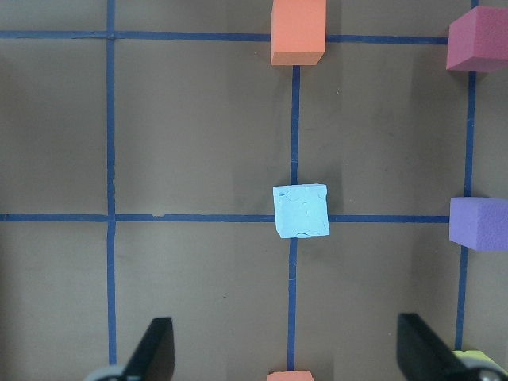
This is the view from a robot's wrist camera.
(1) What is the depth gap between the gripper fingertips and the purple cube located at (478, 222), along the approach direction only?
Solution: 28.4 cm
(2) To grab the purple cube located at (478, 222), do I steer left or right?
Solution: Right
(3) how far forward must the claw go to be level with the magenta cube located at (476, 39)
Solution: 29.3 cm
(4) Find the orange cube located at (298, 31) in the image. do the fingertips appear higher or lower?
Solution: Lower
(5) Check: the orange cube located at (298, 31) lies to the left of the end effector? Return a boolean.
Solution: False
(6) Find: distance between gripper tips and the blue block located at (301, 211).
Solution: 28.3 cm
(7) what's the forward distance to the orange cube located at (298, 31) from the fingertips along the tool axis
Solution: 28.9 cm
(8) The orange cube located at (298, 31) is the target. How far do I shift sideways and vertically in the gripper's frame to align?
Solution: Right by 3.6 cm, then up by 21.0 cm
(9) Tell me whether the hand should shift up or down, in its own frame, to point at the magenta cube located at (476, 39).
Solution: Up
